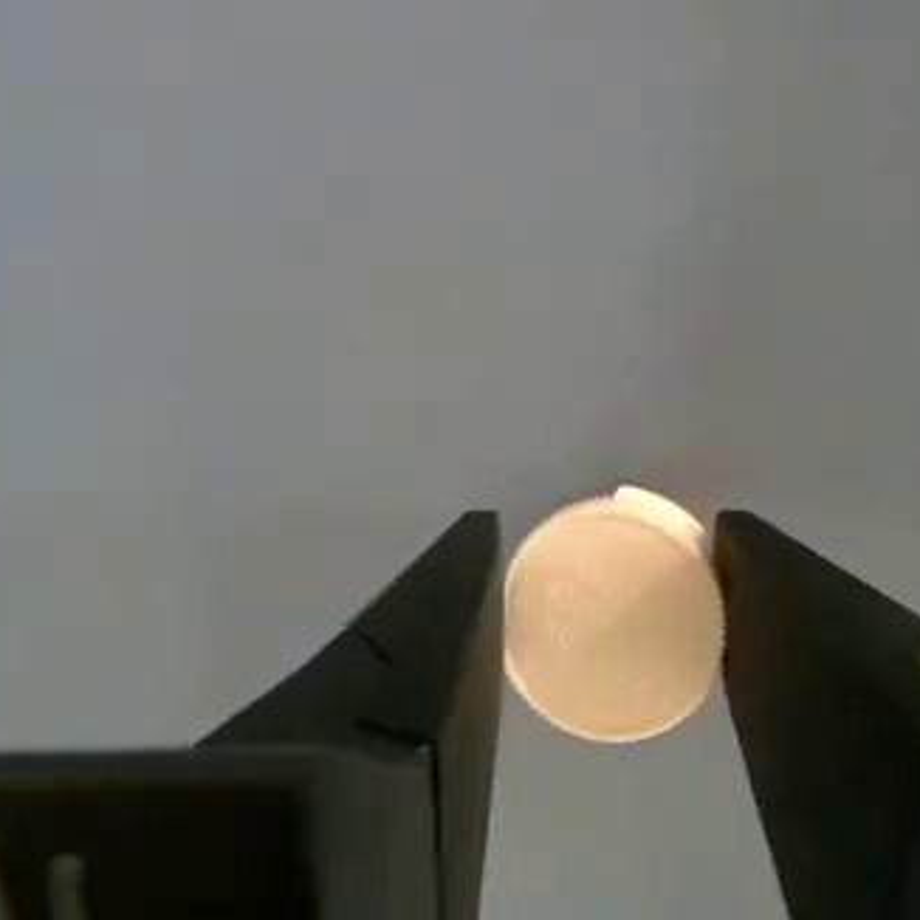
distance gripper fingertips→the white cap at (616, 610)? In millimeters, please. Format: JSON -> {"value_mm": 11}
